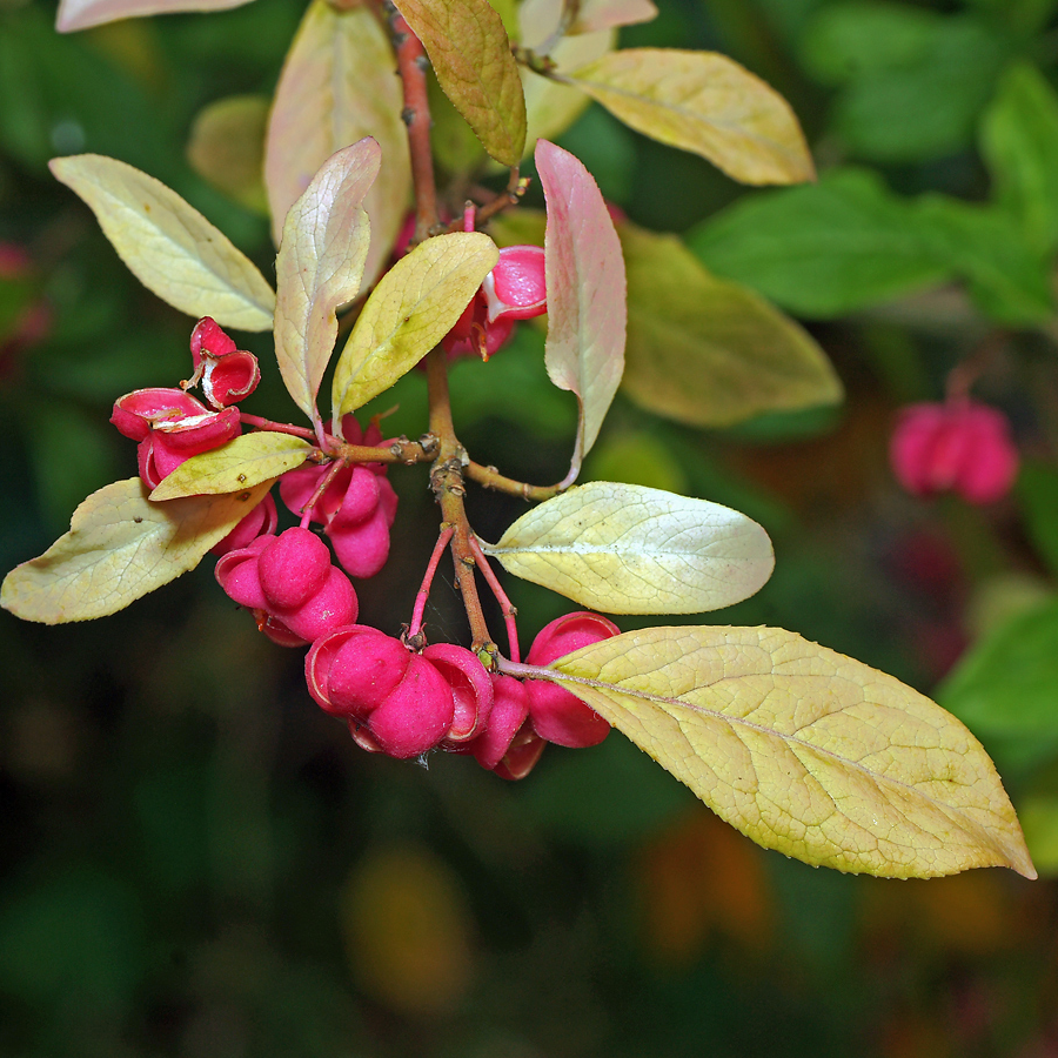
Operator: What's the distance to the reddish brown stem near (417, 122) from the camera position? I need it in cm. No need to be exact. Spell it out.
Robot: Eighteen centimetres
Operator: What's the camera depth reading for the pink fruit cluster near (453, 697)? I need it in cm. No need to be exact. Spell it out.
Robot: Fifteen centimetres
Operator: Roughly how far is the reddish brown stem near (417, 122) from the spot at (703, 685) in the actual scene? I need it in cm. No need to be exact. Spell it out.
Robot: Seven centimetres
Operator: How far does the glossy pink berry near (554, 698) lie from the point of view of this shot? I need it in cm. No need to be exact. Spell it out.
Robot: Sixteen centimetres
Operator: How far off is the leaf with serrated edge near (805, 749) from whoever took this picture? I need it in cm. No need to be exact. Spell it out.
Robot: Fifteen centimetres
